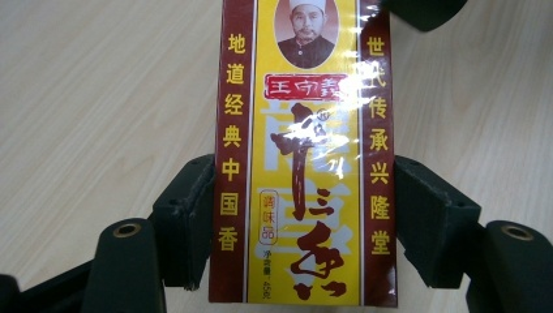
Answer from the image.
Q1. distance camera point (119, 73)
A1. 23.5 cm

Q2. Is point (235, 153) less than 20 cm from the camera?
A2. Yes

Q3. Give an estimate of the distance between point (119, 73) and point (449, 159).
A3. 25.0 cm

